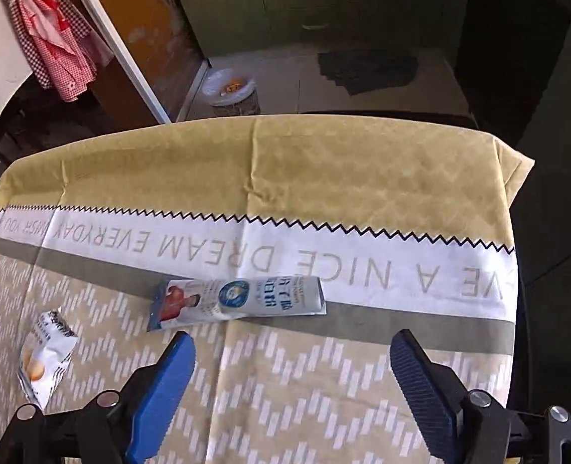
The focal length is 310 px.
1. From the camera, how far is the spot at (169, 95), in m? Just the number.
1.257
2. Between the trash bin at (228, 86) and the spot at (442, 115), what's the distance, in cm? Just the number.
93.7
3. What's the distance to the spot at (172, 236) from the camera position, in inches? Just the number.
9.3
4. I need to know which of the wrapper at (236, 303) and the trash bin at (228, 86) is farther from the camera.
trash bin
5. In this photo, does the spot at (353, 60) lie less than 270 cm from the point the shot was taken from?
Yes
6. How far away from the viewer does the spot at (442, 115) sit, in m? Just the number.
1.152
